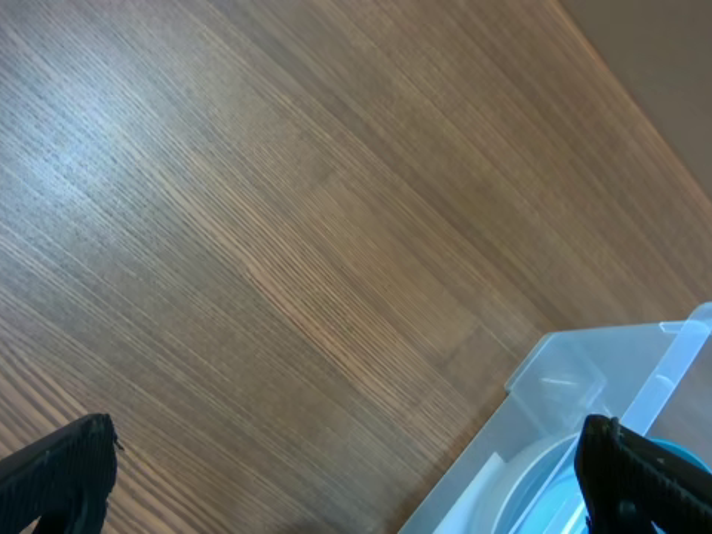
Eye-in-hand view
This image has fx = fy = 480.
Which one is more distant from the lens: pixel x=681, y=113 or pixel x=60, y=325? Reply in plain English.

Pixel x=681, y=113, I'd say.

How distant is pixel x=77, y=481 from pixel x=192, y=198? Roughly is fine. Reply in plain English.

Approximately 25 centimetres.

How far from the camera would you say pixel x=141, y=454 is? Roughly is fine. Reply in plain English.

Roughly 29 centimetres.

Pixel x=252, y=203 is how far from the camera? Roughly is fine. Reply in plain English.

The depth is 33 centimetres.

is pixel x=708, y=34 nearer to camera compared to pixel x=192, y=198
Yes or no?

no

Tell me the distance from the viewpoint to pixel x=77, y=481. Roughly is fine. Reply in plain English.

Pixel x=77, y=481 sits about 8 centimetres away.

Straight-line distance, pixel x=708, y=34 to pixel x=60, y=325? Roughly is fine. Reply in plain English.

Straight line: 52 centimetres.

Pixel x=681, y=113 is how far from pixel x=141, y=454? Roughly is fine. Reply in plain English.

53 centimetres or so.

